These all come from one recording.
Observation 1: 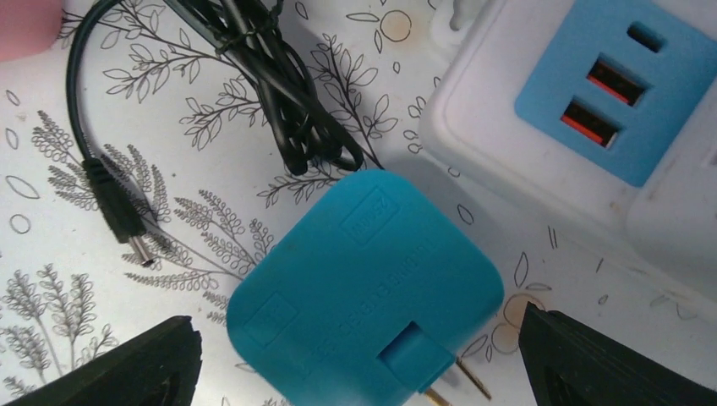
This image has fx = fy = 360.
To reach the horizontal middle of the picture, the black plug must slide right.
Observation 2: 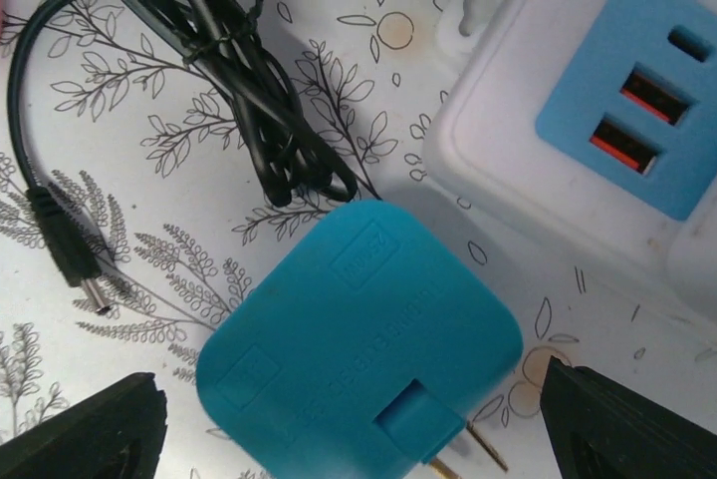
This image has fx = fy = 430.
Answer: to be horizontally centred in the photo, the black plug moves right.
